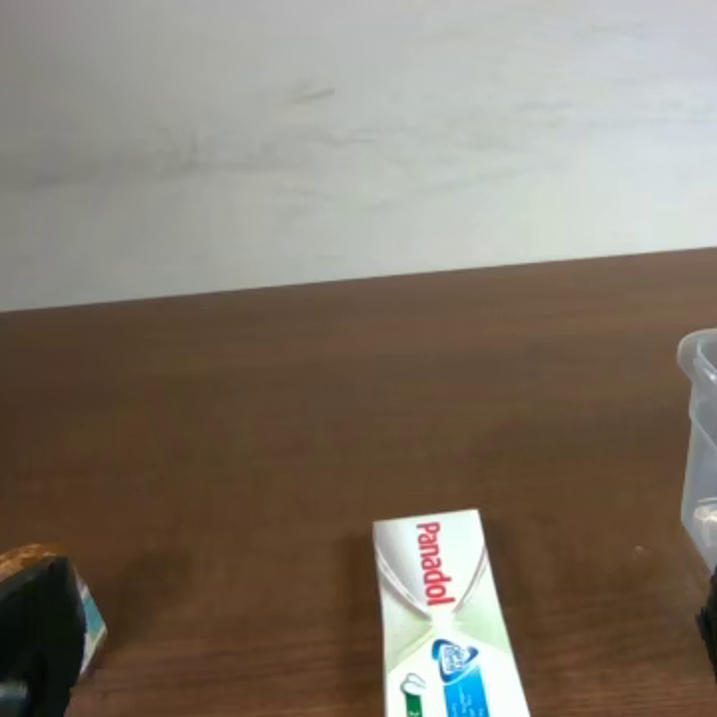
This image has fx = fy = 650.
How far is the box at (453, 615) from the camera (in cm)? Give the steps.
Actual size ≈ 4.6 cm
Opposite edges: (383, 620), (501, 613)
Size in pixels = √((501 - 383)² + (620 - 613)²) = 118 px
Depth = focal length · actual size / size in pixels = 650 · 4.6 / 118 = 25.3 cm
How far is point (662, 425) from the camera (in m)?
0.393
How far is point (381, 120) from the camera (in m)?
0.549
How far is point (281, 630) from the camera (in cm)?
28.6
